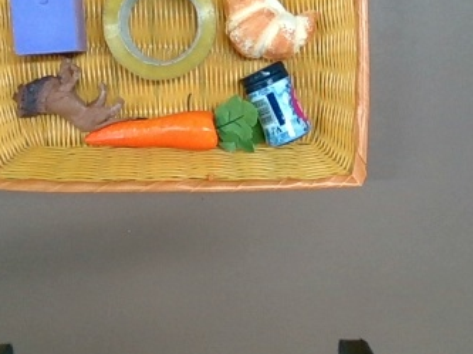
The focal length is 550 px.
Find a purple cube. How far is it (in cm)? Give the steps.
Pixel: (46, 13)
Edges: (12, 22), (83, 17)
Apparent span = √((83 − 12)² + (22 − 17)²) = 71 px
Real span ≈ 6.6 cm
Depth = focal length × real span ÷ apparent span = 550 × 6.6 ÷ 71 = 51.1 cm
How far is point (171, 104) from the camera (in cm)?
59.0
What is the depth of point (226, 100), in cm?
58.9
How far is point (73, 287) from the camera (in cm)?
62.0
